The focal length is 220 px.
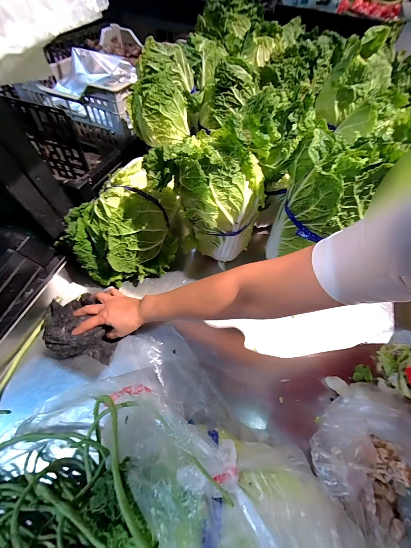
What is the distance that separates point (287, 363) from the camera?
0.461 m

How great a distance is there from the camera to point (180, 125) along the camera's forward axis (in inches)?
20.05

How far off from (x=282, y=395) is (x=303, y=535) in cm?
19.7

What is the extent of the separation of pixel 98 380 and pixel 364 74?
2.799ft

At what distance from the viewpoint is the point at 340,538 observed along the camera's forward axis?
9.72 inches

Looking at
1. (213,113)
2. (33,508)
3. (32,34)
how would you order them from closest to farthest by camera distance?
(32,34) < (33,508) < (213,113)

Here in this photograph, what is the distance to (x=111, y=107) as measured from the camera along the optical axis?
1.825 feet

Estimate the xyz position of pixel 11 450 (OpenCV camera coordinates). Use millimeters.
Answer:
(-318, 287, 368)

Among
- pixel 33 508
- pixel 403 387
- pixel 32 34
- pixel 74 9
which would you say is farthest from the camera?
pixel 403 387

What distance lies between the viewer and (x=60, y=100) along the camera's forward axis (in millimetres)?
593

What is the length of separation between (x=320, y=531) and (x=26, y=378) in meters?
0.514

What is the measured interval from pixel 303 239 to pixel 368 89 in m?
0.432

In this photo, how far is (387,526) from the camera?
289 mm

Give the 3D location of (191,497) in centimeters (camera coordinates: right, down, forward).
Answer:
(-1.4, 22.3, 22.5)

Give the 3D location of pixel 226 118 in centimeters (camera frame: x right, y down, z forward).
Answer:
(4.7, -35.4, 49.2)

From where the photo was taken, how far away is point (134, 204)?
422 millimetres

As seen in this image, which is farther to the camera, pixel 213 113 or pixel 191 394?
pixel 213 113

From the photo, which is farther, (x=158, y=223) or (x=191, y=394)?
(x=158, y=223)

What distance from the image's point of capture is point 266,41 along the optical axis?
603 millimetres

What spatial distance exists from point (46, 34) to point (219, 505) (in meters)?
0.503

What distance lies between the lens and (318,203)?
12.68 inches

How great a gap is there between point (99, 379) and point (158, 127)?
1.790 feet

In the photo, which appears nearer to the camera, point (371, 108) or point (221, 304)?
point (221, 304)
